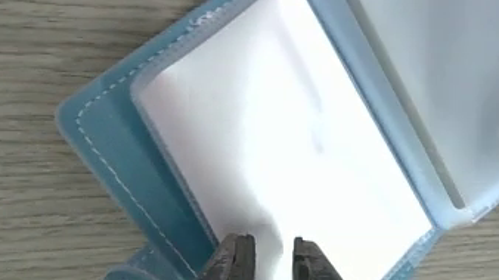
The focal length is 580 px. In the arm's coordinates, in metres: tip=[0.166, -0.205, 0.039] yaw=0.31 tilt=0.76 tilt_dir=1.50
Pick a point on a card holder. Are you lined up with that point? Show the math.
Card holder: at (353, 102)
Going straight down, the gripper lands at: (256, 243)
Error right in the picture ~ 0.029 m
Error up in the picture ~ 0.038 m
Picture right, in the arm's axes = (cos(yaw), sin(yaw)) = (cos(0.31), sin(0.31)) = (0.952, 0.305)
Picture up, in the arm's axes = (-sin(yaw), cos(yaw)) = (-0.305, 0.952)
Move = error right * picture right + error up * picture up = 0.029 * (0.952, 0.305) + 0.038 * (-0.305, 0.952) = (0.016, 0.045) m
Target = tip + move = (0.166, -0.205) + (0.016, 0.045) = (0.182, -0.160) m
Distance to move = sqrt(0.016**2 + 0.045**2) = 0.048 m
Lined up (within 0.02 m)? 0.048 >= 0.02, so no
